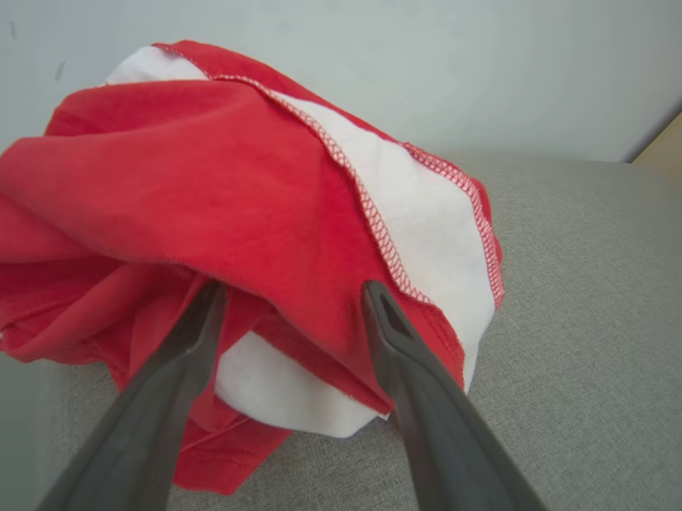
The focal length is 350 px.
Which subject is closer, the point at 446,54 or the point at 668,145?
the point at 446,54

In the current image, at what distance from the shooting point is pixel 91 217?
0.081m

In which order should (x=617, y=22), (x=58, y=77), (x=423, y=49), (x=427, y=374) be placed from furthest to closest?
(x=617, y=22) > (x=423, y=49) > (x=58, y=77) > (x=427, y=374)

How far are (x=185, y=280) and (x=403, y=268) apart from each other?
74 millimetres

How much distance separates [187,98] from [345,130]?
0.056m

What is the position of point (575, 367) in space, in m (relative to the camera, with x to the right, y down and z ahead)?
(0.147, 0.070, 0.221)

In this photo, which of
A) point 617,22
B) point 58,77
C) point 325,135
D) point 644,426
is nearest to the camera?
point 325,135

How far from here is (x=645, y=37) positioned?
0.546 m

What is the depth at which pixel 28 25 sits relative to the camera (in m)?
0.277

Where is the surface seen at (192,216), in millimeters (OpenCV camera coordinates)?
(-38, -10, 85)

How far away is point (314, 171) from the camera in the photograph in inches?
4.42

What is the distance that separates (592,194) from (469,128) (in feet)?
0.669

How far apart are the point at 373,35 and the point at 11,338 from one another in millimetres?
438

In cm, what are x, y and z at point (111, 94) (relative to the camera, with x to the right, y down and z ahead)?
(-8.0, -5.7, 11.6)

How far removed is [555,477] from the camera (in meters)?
0.167

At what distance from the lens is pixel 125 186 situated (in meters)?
0.085

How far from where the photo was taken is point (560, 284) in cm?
27.8

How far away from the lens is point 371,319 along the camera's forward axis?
95 millimetres

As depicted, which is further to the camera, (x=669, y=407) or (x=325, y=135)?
(x=669, y=407)

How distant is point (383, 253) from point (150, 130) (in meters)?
0.082

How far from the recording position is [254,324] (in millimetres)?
104

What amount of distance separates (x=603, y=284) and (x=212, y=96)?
324 mm
